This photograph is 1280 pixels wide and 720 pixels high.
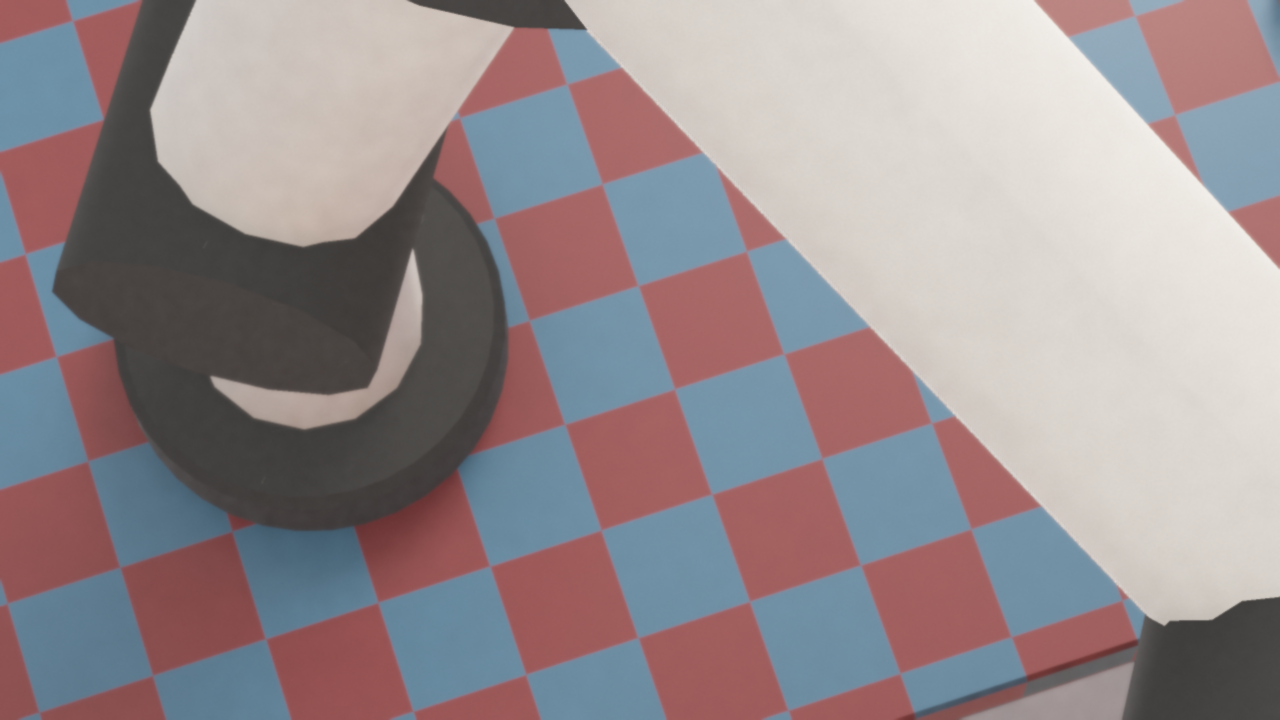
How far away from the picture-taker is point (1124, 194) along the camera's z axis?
3.073ft

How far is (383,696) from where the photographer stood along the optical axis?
1.42 m

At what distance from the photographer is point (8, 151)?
1.48 m

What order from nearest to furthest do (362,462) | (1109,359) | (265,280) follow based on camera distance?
(1109,359)
(265,280)
(362,462)

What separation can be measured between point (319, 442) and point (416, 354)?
47mm

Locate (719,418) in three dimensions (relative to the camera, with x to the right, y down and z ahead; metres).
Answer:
(0.029, 0.021, 1.447)

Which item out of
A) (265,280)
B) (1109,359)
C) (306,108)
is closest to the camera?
(1109,359)

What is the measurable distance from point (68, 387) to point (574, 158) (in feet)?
0.67

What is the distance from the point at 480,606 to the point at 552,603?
2.6 centimetres

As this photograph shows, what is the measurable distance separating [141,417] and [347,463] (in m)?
0.08

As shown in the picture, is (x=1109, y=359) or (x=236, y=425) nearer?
(x=1109, y=359)

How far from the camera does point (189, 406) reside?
1414 mm

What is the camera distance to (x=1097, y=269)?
932 millimetres

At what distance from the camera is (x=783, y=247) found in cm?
146.8

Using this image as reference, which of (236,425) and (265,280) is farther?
(236,425)

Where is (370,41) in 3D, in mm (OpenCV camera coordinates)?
(-70, -83, 1037)

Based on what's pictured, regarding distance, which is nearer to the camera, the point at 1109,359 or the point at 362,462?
the point at 1109,359

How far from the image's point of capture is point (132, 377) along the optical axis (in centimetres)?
141.8

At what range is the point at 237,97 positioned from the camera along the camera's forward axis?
112.3 cm

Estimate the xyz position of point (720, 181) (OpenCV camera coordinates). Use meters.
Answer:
(0.030, -0.066, 1.476)

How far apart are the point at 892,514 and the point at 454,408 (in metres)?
0.16

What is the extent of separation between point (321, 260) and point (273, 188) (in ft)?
0.20

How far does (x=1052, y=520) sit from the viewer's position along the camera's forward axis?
56.44 inches
